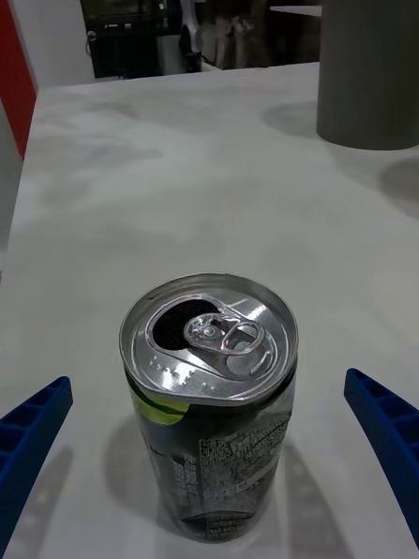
**Question:** Which one is deeper in the image, point (375, 252) or point (74, 485)?
**Answer:** It would be point (375, 252).

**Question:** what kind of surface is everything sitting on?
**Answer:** A pale grey-white tabletop

**Question:** How much greater is the camera distance to point (306, 268) than to point (295, 465) in centimeters?
**Answer:** 12.0 centimetres.

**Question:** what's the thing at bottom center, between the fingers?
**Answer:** An opened drink can

**Question:** Estimate depth: point (361, 552). Answer in centimeters.
**Answer:** 14.9 centimetres or so.

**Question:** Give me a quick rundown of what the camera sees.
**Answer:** An opened drink can stands on a pale tabletop, between two blue gripper fingers at the left and right edges. A dark grey cylindrical object sits further back on the right. The background past the table is dark and cluttered, with a strip of red at the upper left.

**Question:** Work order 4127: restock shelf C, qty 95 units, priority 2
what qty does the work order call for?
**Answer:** 95 units

**Question:** Is it the case that the can at (209, 380) lies farther from the camera than point (117, 327)? Return a boolean.
**Answer:** false

